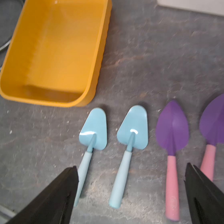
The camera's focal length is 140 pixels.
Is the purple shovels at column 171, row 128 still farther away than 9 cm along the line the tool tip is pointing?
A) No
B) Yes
B
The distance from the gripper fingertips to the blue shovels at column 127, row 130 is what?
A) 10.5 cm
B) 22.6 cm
B
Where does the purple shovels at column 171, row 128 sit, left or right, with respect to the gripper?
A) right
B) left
A
